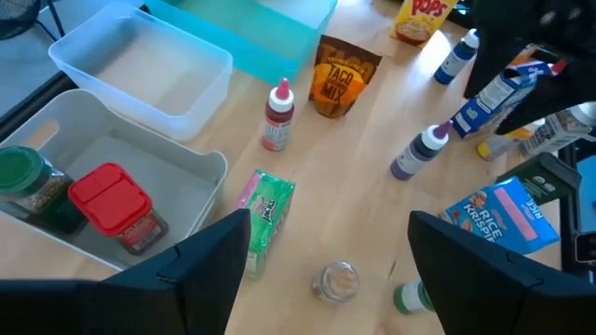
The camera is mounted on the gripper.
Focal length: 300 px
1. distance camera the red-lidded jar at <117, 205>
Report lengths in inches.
10.5
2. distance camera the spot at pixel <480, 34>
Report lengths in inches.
11.7
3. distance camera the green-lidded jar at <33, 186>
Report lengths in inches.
9.5
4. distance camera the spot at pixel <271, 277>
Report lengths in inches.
13.5
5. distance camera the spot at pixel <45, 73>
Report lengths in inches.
53.5
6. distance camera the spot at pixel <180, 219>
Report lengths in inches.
13.9
